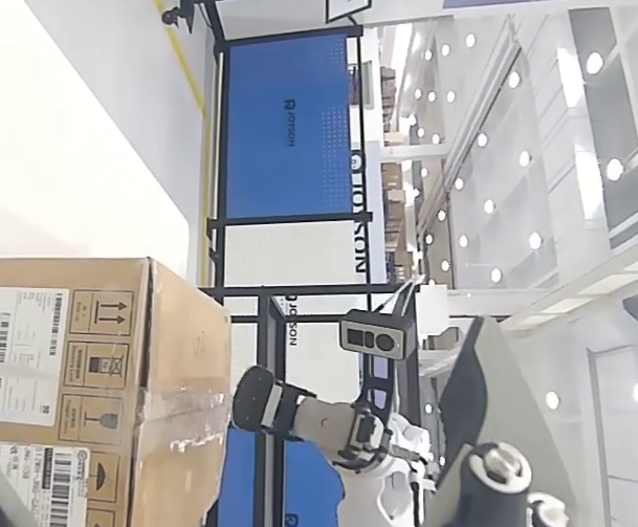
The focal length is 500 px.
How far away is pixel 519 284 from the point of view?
5716 millimetres

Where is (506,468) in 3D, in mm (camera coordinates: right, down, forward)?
(30, 32, 82)

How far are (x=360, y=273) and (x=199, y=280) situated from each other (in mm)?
1103

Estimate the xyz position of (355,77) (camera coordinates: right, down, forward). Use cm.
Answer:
(26.4, -138.9, 394.0)

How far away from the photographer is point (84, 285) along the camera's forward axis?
0.34 meters

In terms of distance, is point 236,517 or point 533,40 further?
point 533,40

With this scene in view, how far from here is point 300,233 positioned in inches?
140.65

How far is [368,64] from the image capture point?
4113 mm

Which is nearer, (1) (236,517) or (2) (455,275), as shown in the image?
(1) (236,517)

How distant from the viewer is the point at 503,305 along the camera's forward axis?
5386mm

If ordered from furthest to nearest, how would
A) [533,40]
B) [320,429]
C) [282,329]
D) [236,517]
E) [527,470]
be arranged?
[533,40]
[236,517]
[282,329]
[320,429]
[527,470]

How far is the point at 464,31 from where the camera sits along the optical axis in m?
5.14

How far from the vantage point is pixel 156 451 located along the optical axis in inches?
13.74

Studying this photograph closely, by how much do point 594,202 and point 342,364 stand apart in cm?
314.5

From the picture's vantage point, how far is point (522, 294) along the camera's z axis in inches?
212.97

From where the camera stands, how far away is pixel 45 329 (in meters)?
0.33

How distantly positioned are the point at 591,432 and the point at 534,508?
18.978 ft

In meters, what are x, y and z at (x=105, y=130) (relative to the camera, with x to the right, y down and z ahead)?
(-0.278, -0.177, 0.633)

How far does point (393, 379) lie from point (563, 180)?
5.18 m

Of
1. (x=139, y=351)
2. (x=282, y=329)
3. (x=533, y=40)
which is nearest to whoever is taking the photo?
(x=139, y=351)

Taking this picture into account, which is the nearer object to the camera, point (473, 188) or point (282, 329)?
point (282, 329)

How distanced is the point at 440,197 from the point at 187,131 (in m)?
3.74

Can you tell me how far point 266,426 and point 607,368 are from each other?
5.51m
